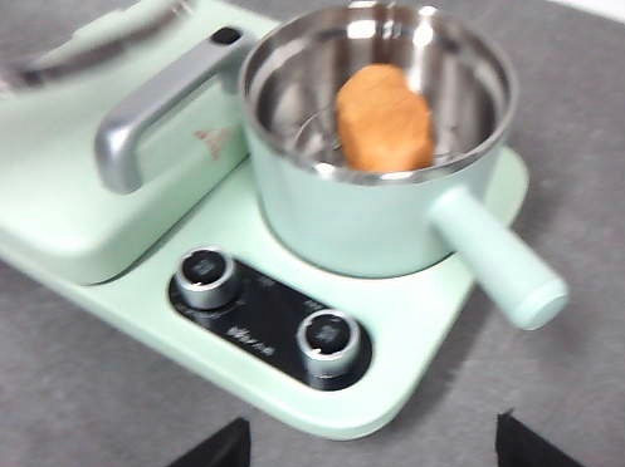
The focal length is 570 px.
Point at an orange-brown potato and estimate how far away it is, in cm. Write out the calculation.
Pixel: (385, 116)
Endpoints: (335, 125), (429, 111)
Apparent span = sqrt((429 - 335)**2 + (125 - 111)**2) = 95 px
Actual span ~ 5.5 cm
Distance = focal length * actual span / apparent span = 570 * 5.5 / 95 = 33.0 cm
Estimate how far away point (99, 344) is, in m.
0.384
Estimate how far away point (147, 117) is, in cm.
32.6
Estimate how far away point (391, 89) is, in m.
0.327
